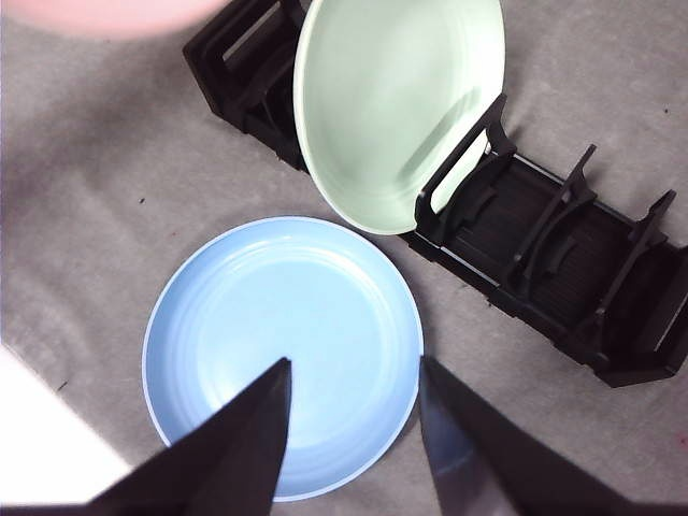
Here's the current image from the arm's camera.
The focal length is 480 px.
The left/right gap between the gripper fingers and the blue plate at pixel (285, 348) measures 5.1 centimetres left.
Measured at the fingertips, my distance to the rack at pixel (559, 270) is 29.7 centimetres.
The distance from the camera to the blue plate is 36.7 centimetres.
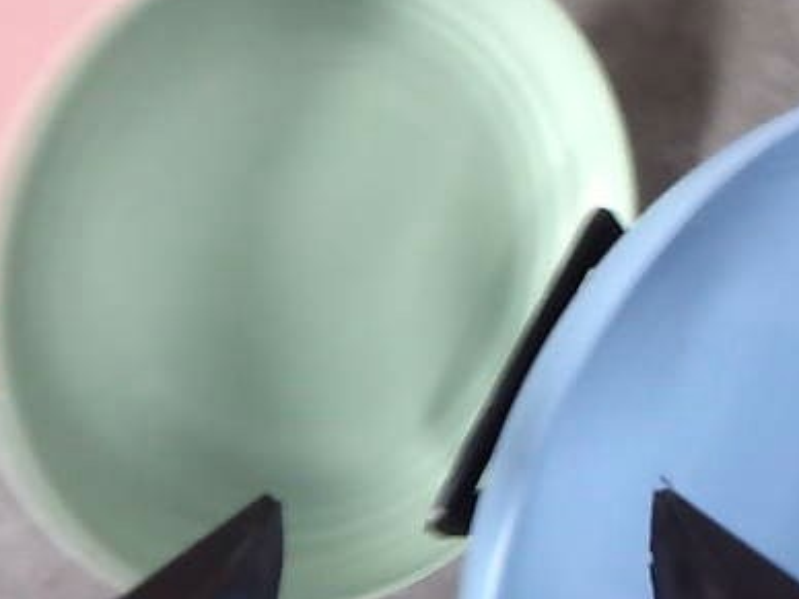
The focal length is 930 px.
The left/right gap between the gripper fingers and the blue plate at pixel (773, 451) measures 7.6 centimetres right.
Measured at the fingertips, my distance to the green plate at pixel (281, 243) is 15.9 centimetres.
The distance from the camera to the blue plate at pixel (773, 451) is 22.8 centimetres.
